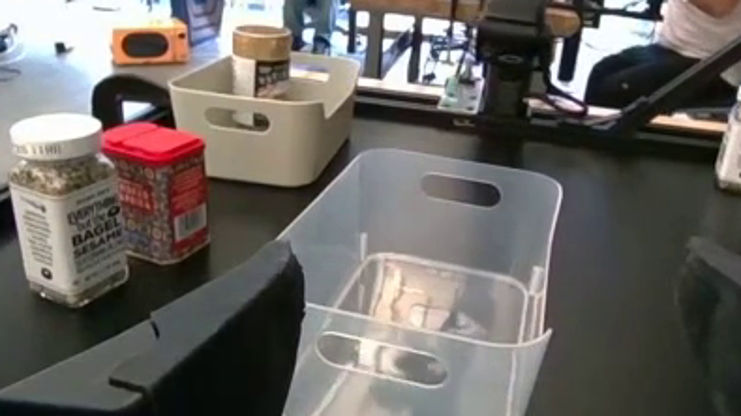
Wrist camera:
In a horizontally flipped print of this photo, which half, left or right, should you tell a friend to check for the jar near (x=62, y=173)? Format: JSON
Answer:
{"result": "right"}
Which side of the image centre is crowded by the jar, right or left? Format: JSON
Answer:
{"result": "left"}
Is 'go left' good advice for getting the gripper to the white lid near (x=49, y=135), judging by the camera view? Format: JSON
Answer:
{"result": "yes"}
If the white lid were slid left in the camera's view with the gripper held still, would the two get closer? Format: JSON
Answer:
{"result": "no"}
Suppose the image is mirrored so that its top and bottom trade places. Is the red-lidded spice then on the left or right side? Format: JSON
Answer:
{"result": "left"}
